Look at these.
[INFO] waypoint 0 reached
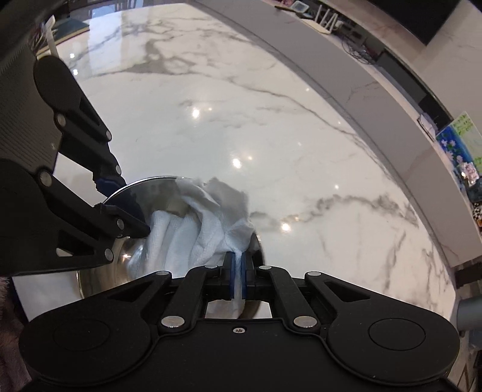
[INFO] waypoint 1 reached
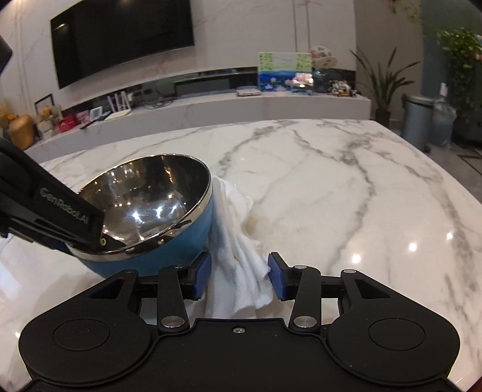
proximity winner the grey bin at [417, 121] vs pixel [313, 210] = pixel [313, 210]
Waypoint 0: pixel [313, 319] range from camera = 5.6 centimeters
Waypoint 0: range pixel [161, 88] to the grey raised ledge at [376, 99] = 123.4 centimeters
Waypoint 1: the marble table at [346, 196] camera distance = 25.6 centimeters
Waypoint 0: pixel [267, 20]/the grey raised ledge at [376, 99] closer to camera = the grey raised ledge at [376, 99]
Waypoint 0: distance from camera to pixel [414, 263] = 30.4 centimeters
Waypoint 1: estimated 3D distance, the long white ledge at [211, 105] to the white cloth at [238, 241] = 137.5 centimeters
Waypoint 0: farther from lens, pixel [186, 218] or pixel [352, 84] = pixel [352, 84]
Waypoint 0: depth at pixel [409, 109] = 97.1 centimeters
